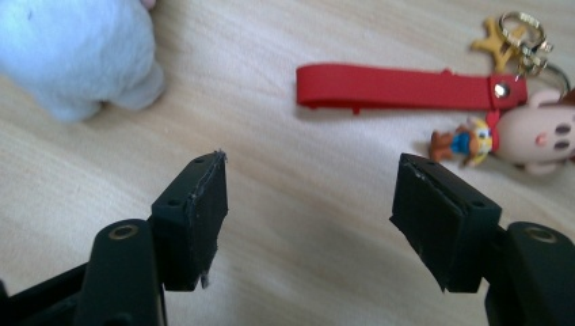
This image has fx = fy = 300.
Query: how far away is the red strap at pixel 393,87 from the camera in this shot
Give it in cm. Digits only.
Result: 13.1
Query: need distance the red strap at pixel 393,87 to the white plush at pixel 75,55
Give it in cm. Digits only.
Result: 12.1
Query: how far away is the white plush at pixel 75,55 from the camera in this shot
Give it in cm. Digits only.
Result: 9.3
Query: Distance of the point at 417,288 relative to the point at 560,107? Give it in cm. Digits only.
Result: 9.5
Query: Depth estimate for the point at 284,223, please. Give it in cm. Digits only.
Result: 13.0
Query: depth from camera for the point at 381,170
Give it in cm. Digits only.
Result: 13.5
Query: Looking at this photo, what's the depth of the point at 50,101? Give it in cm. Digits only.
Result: 10.9
